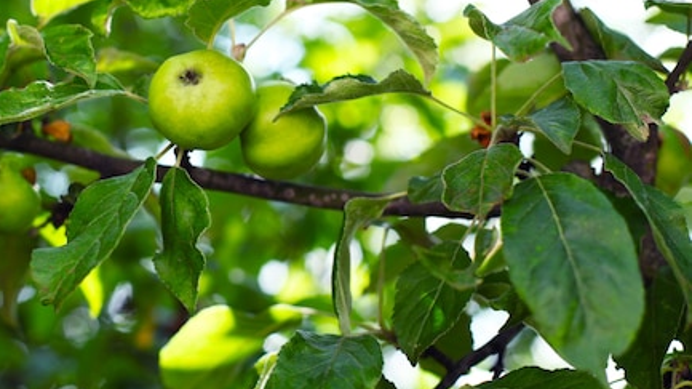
How far away does the ripe green apple at x=200, y=100 sit from the point where this was shot? I need it in millimetres. Just the number.
640
Find the depth of point x=229, y=111. I need it in millimetres. Just the number.
646
What's the depth of the cluster of apples at x=234, y=112 in this frame? I need it in millimetres. Just the number.
648
